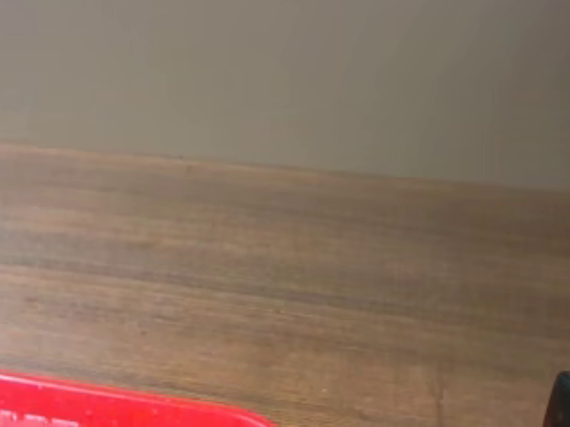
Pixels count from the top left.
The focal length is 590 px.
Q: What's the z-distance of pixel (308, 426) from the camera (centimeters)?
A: 32.7 cm.
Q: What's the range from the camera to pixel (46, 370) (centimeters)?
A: 35.0 cm.
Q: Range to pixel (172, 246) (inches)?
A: 18.8 in.
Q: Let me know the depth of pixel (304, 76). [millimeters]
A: 584 mm.
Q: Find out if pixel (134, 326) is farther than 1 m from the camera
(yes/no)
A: No.
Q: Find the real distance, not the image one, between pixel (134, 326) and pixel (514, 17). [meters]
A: 0.431 m.
